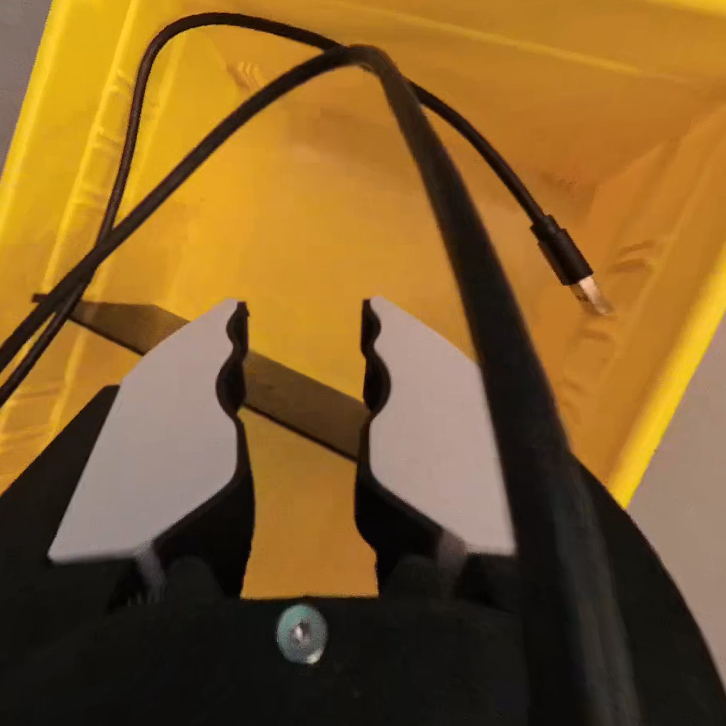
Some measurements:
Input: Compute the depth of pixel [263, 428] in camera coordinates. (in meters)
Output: Roughly 0.234 m
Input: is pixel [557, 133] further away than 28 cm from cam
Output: No
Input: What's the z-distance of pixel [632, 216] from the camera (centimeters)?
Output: Roughly 15.6 cm
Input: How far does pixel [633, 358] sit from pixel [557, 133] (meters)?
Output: Roughly 0.098 m
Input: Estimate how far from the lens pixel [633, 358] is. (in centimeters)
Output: Roughly 12.5 cm
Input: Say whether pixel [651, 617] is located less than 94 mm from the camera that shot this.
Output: Yes
